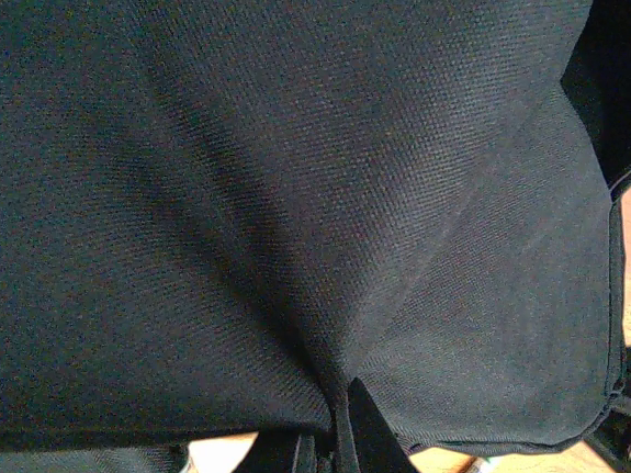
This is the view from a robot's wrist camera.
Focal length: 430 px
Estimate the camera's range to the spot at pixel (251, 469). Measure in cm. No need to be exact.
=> 6 cm
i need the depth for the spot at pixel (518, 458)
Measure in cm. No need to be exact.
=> 33 cm
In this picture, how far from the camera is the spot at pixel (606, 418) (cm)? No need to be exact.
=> 22 cm
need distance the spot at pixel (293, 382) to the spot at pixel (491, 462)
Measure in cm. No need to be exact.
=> 28 cm
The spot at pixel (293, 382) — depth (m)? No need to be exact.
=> 0.08 m
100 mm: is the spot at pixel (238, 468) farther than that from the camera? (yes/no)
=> No
